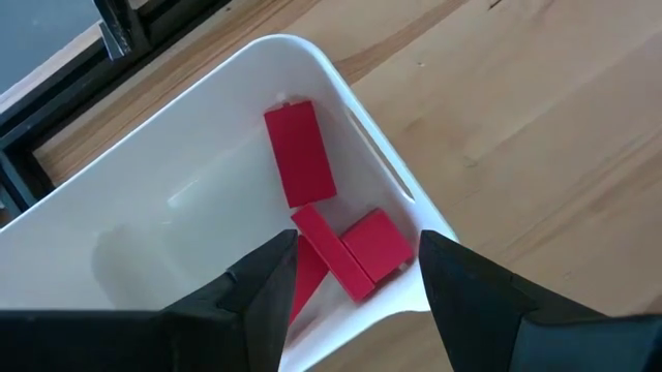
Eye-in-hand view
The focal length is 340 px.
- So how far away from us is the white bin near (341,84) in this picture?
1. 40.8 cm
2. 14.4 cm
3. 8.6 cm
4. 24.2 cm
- 2
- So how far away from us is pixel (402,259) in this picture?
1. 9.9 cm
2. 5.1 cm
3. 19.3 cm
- 3
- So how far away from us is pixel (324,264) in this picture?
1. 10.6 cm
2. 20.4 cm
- 2
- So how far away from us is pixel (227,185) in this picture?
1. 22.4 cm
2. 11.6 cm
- 1
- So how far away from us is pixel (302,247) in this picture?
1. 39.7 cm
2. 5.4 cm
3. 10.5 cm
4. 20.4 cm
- 4
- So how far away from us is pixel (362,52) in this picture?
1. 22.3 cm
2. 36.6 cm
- 1
